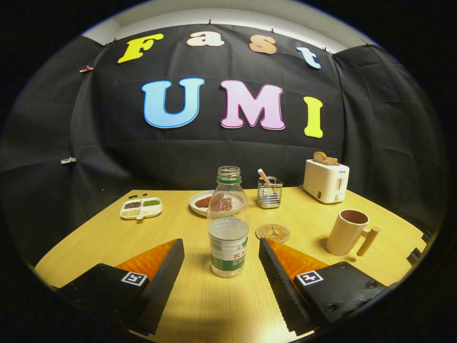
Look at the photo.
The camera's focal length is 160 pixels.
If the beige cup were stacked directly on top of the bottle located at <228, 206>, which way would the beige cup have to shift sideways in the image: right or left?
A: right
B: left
B
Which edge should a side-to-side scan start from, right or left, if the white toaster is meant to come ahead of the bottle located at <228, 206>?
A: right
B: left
A
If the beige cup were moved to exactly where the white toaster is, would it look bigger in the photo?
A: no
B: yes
A
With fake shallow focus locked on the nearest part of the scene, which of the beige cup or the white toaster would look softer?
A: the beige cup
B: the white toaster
B
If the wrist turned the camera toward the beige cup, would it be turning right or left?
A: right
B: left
A
